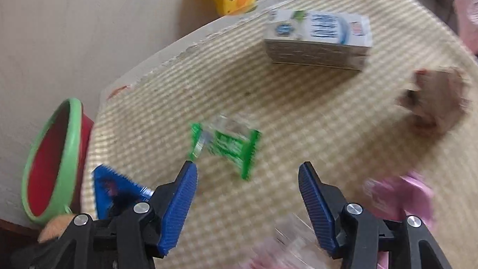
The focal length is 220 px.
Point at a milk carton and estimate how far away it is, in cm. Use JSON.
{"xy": [317, 40], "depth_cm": 19.3}
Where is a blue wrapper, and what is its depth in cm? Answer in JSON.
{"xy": [116, 189], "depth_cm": 13.0}
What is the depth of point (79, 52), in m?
0.403
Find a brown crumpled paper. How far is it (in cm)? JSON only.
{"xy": [434, 100], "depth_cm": 12.4}
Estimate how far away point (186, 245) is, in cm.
17.0
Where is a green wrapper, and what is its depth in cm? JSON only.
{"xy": [227, 141], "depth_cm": 17.2}
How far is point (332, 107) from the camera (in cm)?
19.7
